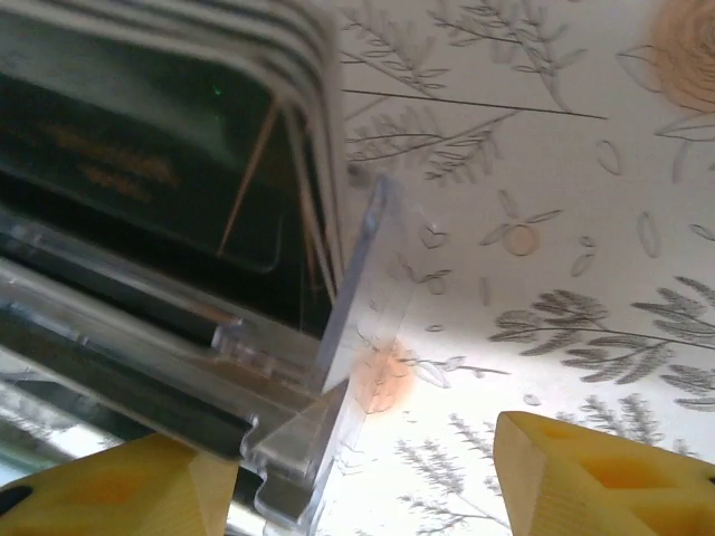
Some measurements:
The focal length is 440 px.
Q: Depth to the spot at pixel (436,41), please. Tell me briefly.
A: Around 13 centimeters.
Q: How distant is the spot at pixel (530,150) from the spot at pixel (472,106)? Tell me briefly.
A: They're about 2 centimeters apart.
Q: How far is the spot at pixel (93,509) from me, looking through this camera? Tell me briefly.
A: Roughly 6 centimeters from the viewpoint.
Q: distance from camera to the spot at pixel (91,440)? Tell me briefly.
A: 17 centimeters, roughly.
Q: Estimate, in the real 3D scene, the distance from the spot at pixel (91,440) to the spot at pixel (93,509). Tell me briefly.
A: Approximately 13 centimeters.
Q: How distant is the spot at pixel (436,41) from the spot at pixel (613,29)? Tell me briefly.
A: Looks like 5 centimeters.
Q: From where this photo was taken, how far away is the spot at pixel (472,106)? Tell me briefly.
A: Close to 13 centimeters.
